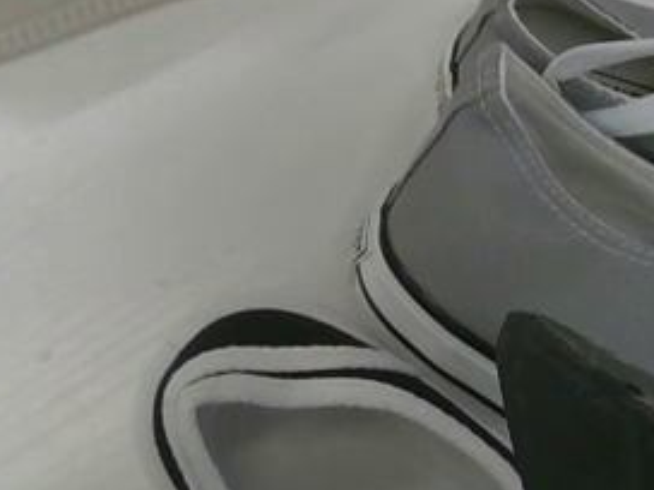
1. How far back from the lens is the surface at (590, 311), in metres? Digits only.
0.244
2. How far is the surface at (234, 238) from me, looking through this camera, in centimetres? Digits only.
31.5
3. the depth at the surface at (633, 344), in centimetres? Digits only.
24.3
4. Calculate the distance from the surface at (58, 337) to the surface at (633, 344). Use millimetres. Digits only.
175
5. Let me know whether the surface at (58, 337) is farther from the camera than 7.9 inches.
Yes.
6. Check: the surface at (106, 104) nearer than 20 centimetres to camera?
No.
